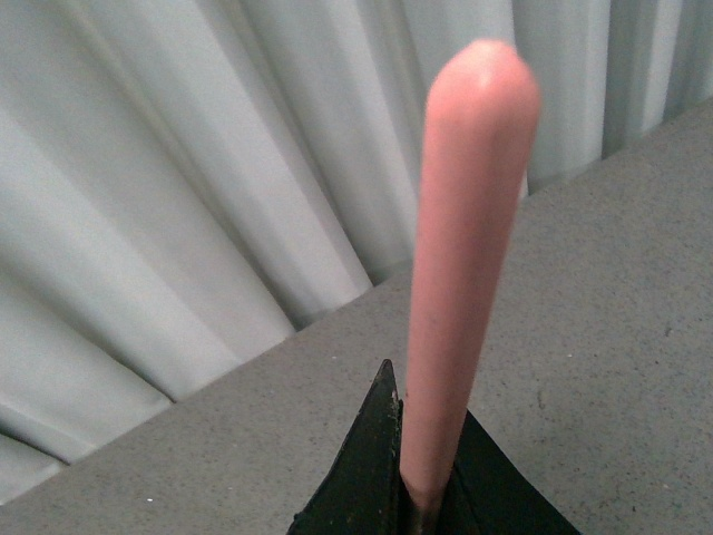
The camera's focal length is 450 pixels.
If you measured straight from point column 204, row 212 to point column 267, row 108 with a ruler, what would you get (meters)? 0.119 m
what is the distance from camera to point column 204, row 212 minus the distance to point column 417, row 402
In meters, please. 0.363 m
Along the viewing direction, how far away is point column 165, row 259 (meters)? 0.404 m
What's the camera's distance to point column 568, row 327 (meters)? 0.417 m
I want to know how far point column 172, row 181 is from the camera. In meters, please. 0.387 m
